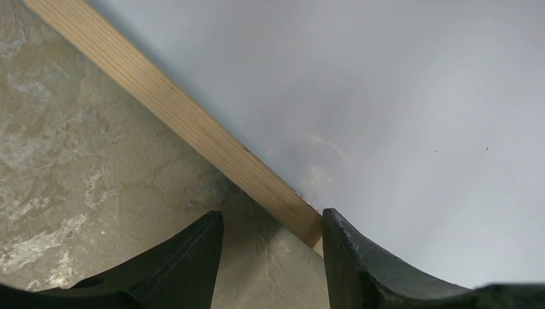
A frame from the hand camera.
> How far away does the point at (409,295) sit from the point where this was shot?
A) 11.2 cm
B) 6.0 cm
B) 6.0 cm
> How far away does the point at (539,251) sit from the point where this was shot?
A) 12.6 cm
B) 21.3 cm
B) 21.3 cm
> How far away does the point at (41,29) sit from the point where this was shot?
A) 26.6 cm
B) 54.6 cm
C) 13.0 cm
C) 13.0 cm
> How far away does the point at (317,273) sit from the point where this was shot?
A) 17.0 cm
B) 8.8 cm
A) 17.0 cm
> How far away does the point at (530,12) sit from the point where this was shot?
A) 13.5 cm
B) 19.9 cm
B) 19.9 cm
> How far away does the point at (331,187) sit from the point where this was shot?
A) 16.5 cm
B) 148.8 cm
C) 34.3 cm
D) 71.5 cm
A) 16.5 cm
